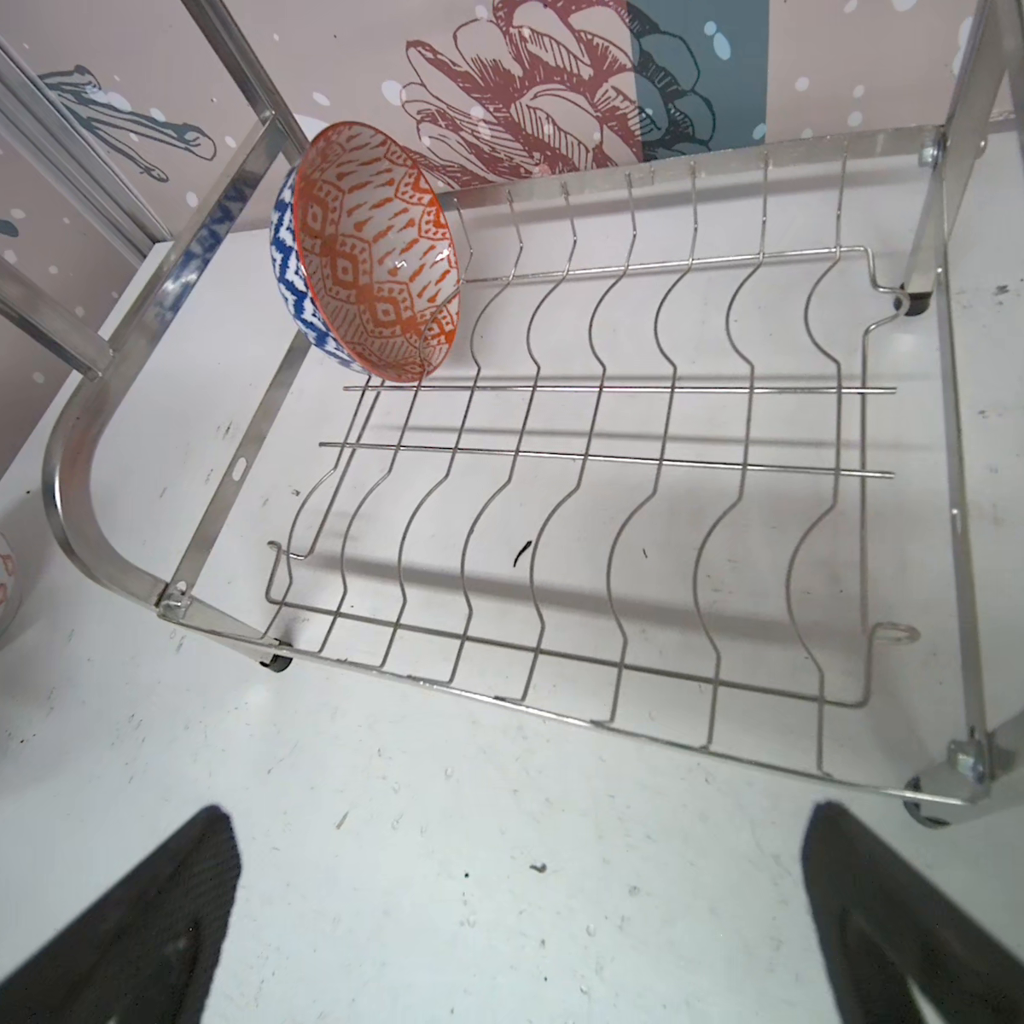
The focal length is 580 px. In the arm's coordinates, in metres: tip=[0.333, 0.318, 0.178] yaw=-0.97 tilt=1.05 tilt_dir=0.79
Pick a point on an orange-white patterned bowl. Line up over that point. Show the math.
Orange-white patterned bowl: at (379, 258)
Spot straight below the gripper: (639, 859)
Offset right in the picture: about -0.111 m
Offset up in the picture: about 0.284 m
Picture right, in the arm's axes = (cos(yaw), sin(yaw)) = (cos(-0.97), sin(-0.97)) = (0.565, -0.825)
Picture up, in the arm's axes = (-sin(yaw), cos(yaw)) = (0.825, 0.565)
Move = offset right * picture right + offset up * picture up = -0.111 * (0.565, -0.825) + 0.284 * (0.825, 0.565) = (0.172, 0.252) m
Target = tip + move = (0.333, 0.318) + (0.172, 0.252) = (0.505, 0.570) m
Distance to move = sqrt(0.172^2 + 0.252^2) = 0.305 m
Lined up before the move (within 0.02 m)? 0.305 >= 0.02, so no
